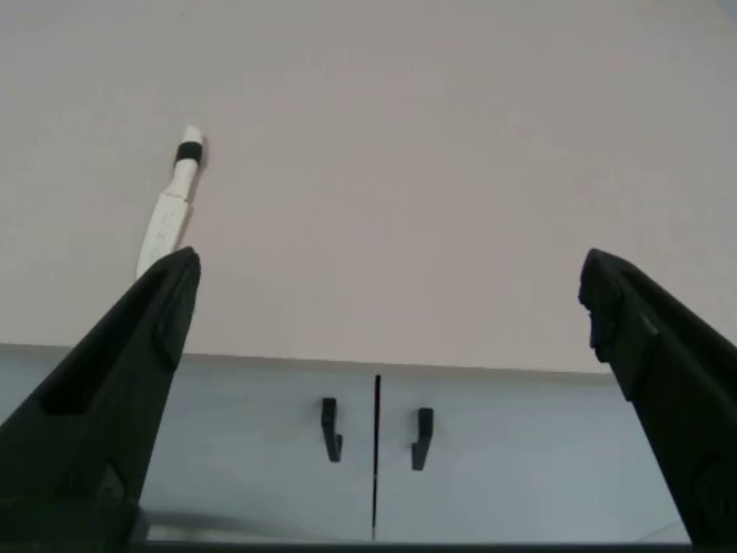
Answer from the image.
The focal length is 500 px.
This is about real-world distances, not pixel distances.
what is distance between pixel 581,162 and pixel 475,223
Looks like 135 mm.

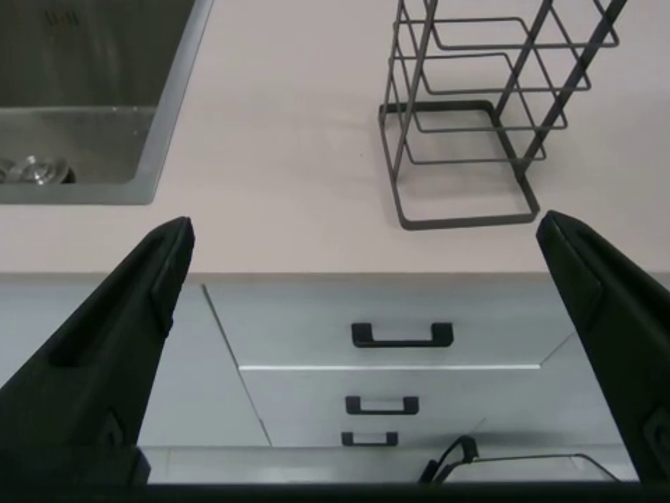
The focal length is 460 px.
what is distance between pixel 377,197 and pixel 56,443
Looks like 340 mm.

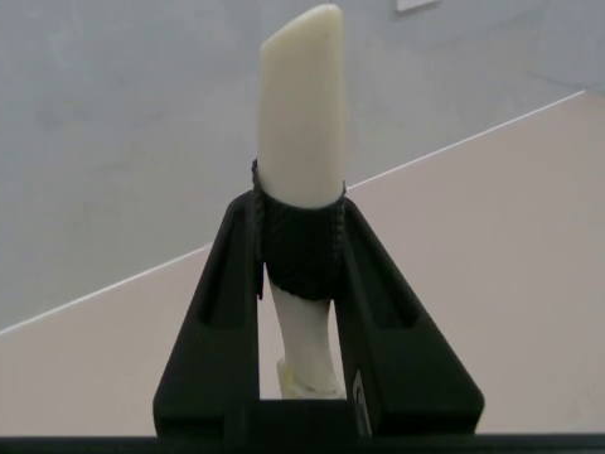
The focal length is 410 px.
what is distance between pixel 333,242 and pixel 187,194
Looks like 543 mm.

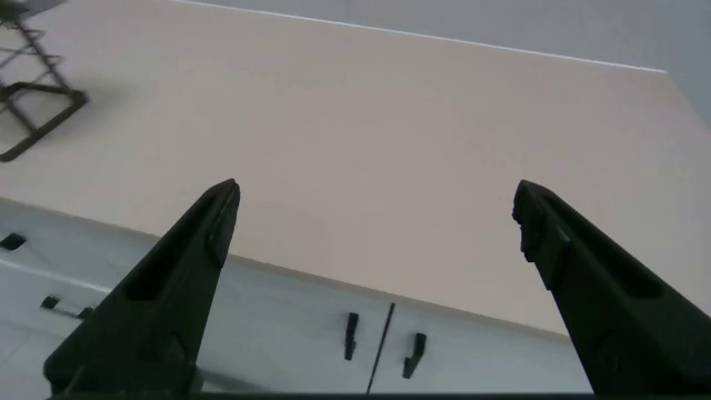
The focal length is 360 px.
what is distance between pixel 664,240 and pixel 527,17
Looks like 484 mm.

